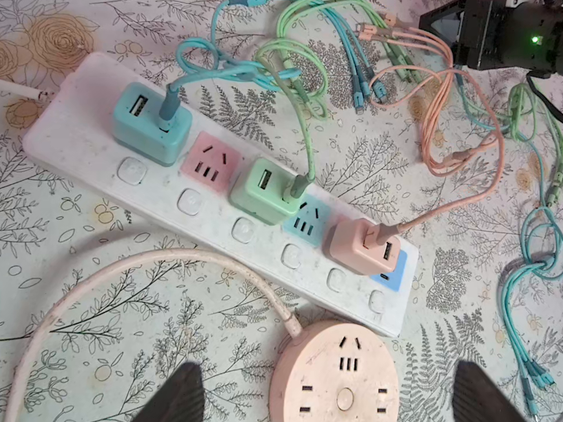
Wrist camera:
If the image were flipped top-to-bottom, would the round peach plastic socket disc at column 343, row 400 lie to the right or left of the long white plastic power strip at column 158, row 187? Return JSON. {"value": "right"}
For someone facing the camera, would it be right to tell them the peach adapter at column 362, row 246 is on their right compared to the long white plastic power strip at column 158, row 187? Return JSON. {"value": "no"}
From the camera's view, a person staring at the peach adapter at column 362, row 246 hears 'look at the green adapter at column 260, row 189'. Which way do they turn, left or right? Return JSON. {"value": "left"}
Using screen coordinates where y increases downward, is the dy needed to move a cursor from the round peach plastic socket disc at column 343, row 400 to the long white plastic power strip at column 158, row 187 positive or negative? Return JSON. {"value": "negative"}
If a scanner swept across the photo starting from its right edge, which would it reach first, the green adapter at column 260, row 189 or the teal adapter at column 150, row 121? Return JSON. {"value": "the green adapter"}
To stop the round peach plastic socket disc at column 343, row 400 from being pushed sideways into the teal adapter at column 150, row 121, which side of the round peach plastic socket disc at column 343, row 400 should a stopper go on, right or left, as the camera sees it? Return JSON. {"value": "left"}
